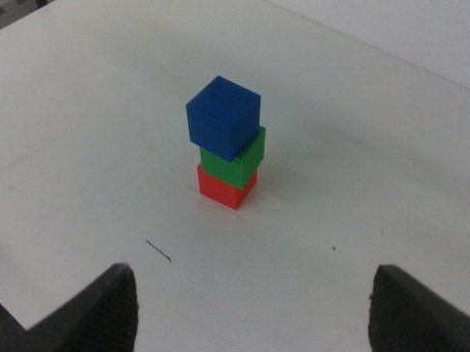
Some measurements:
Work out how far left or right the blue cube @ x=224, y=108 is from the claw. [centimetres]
Left by 1.3 cm
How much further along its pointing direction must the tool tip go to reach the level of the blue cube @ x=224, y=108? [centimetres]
29.9 cm
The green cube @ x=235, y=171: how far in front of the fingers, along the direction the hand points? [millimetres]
323 mm
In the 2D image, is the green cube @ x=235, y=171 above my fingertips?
Yes
